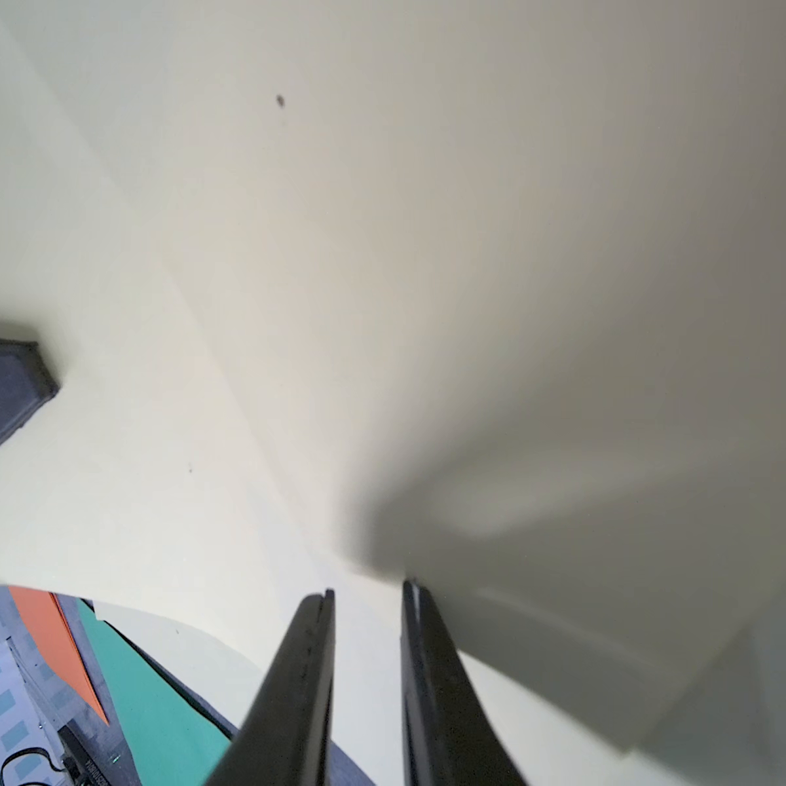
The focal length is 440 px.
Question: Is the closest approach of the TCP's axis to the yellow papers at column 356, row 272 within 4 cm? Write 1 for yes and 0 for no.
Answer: 0

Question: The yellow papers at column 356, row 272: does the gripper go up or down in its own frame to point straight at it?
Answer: up

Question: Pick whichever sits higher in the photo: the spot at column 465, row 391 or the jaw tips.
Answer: the spot at column 465, row 391

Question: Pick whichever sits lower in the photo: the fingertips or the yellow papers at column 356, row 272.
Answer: the fingertips

